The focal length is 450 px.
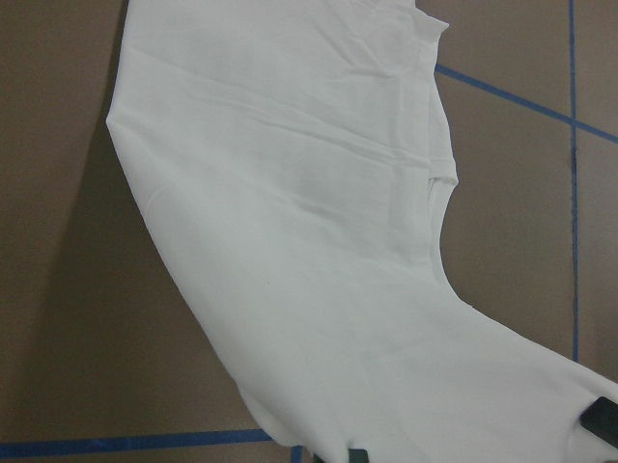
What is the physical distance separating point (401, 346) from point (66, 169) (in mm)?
314

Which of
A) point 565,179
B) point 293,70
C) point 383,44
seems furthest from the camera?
point 565,179

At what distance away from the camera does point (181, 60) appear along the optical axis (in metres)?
0.38

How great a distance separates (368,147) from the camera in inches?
17.71

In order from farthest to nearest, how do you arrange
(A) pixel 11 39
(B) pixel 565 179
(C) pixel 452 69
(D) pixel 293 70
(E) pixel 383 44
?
(B) pixel 565 179, (C) pixel 452 69, (E) pixel 383 44, (D) pixel 293 70, (A) pixel 11 39

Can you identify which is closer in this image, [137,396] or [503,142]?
[137,396]

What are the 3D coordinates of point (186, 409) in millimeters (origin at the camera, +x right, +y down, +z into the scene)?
(-95, 136, 349)

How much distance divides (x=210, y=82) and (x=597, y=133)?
57.5cm

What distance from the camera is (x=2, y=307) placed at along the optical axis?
30.1cm

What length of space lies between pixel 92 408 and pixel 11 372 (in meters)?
0.06

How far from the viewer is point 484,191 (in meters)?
0.53

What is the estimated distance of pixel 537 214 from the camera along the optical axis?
1.874 feet

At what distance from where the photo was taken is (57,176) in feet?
1.07

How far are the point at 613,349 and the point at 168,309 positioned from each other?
1.967ft

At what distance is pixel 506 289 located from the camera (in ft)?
1.74

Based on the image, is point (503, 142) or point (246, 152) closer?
point (246, 152)

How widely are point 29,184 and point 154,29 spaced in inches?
6.28

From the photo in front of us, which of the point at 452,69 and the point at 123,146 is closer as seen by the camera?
the point at 123,146

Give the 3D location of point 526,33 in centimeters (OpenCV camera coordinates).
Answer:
(29.4, -27.2, 60.6)

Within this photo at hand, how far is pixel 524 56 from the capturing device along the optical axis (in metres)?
0.60

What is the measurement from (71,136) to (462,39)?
0.45 metres

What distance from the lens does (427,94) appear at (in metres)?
0.50

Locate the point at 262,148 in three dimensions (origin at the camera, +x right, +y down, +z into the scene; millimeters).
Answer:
(-42, -77, 399)
